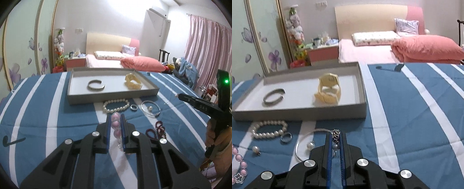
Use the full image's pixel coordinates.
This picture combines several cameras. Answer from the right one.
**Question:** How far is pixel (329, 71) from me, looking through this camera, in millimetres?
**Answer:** 415

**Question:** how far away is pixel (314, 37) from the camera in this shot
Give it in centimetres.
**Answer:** 215.2

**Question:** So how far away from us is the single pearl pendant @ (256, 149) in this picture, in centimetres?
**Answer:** 19.1

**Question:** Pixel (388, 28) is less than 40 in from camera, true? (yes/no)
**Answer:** no

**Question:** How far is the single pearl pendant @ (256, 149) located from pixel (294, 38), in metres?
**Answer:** 2.103

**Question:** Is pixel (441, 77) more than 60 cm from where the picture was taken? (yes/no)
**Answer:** no

